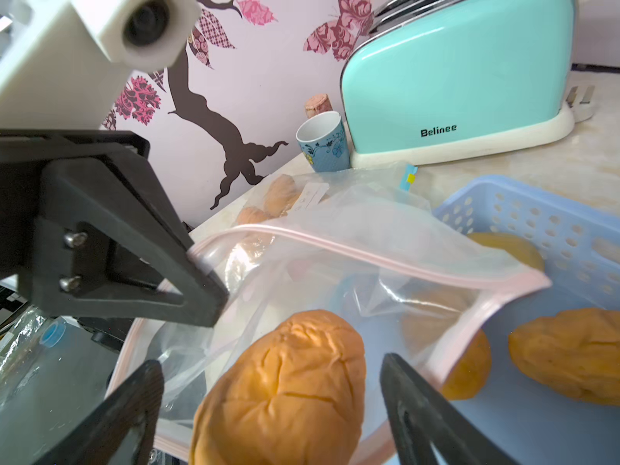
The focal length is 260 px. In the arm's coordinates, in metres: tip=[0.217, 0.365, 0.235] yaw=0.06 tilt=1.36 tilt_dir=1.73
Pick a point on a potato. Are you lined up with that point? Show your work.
Potato: at (279, 398)
Spot straight below the gripper: (273, 372)
Gap right in the picture ≈ 0.004 m
Gap up in the picture ≈ -0.008 m
Picture right, in the arm's axes = (cos(yaw), sin(yaw)) = (cos(0.06), sin(0.06)) = (0.998, 0.060)
Picture up, in the arm's axes = (-sin(yaw), cos(yaw)) = (-0.060, 0.998)
Move = gap right · picture right + gap up · picture up = 0.004 · (0.998, 0.060) + (-0.008) · (-0.060, 0.998) = (0.004, -0.008) m
New position = tip + move = (0.217, 0.365) + (0.004, -0.008) = (0.221, 0.357) m
Distance to move = √(0.004² + (-0.008)²) = 0.009 m
Lined up (within 0.02 m)? 0.009 < 0.02, so yes
